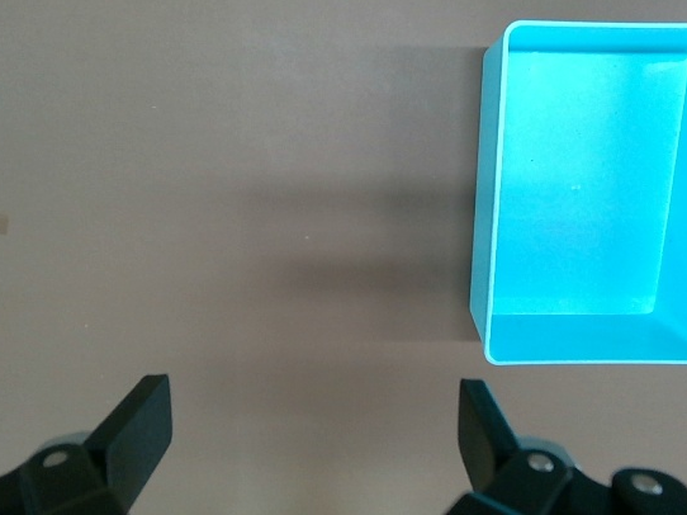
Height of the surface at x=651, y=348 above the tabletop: 8.1 cm
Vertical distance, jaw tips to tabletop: 39.1 cm
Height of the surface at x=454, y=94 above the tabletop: 0.0 cm
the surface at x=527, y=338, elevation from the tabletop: 5.8 cm
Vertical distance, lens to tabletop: 54.1 cm
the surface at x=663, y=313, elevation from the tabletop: 1.7 cm
